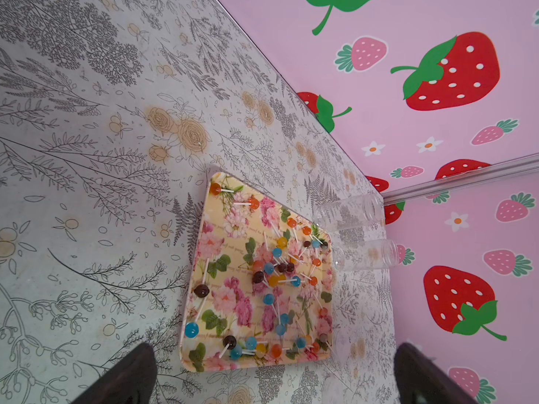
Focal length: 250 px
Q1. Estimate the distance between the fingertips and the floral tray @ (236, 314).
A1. roughly 22.8 cm

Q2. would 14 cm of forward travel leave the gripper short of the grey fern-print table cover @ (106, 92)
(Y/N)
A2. Y

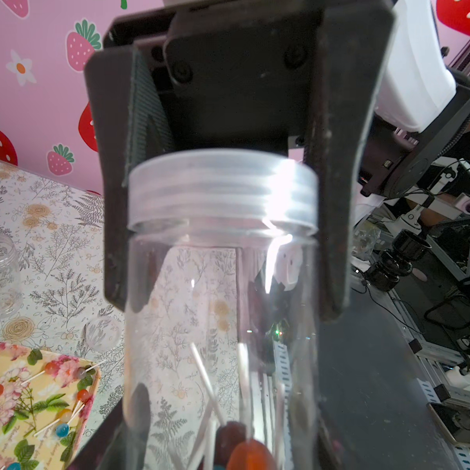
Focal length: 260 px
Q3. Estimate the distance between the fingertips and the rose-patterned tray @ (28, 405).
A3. roughly 37.6 cm

